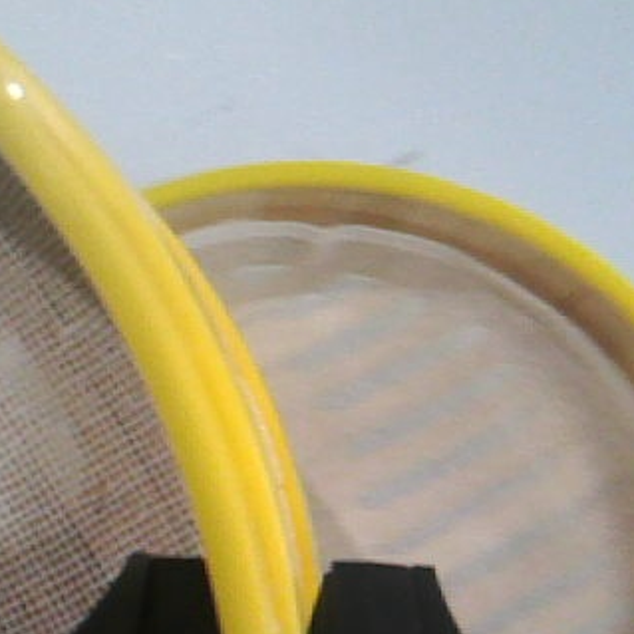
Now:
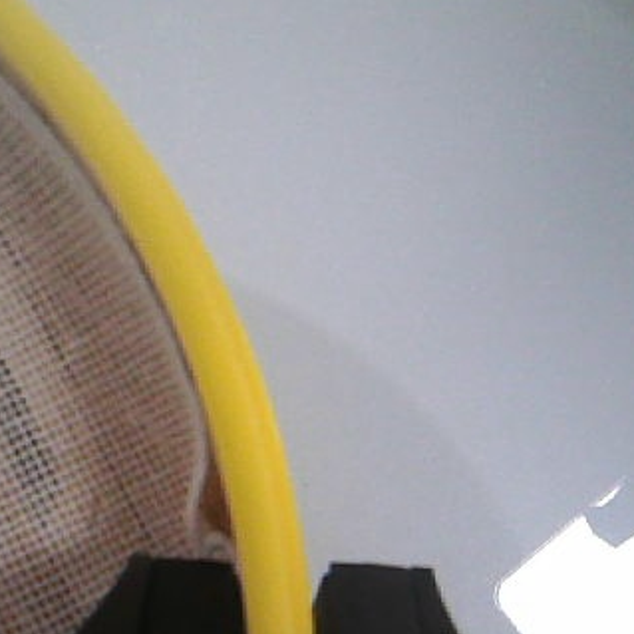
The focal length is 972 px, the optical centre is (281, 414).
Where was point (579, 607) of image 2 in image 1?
out of view
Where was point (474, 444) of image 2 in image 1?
out of view
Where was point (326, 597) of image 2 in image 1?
on the gripper
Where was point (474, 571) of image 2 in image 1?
out of view
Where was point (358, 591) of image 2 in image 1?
on the gripper
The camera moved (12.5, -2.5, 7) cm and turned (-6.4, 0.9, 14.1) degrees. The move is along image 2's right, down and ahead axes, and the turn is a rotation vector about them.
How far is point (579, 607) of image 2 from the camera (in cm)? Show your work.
Same point in image 1: out of view, so can't triangulate
Estimated depth ≈ 22.0 cm
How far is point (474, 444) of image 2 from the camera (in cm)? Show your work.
Same point in image 1: out of view, so can't triangulate
Estimated depth ≈ 22.2 cm
